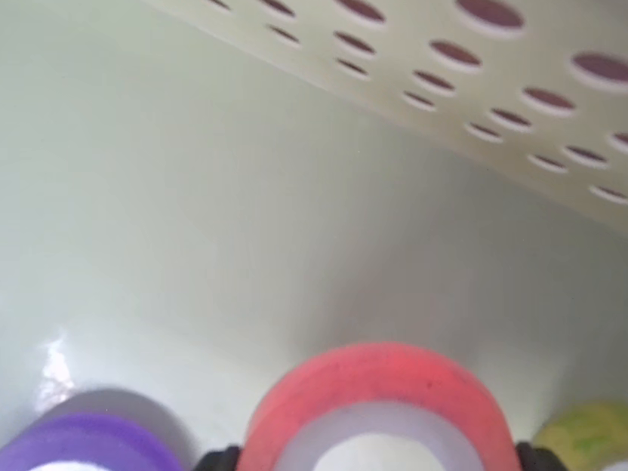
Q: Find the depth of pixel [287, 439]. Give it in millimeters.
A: 88 mm
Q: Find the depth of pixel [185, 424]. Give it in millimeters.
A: 132 mm
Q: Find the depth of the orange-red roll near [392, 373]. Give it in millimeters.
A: 86 mm
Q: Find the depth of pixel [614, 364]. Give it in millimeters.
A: 129 mm
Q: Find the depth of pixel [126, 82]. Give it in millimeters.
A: 124 mm
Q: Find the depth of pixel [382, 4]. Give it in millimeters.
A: 72 mm
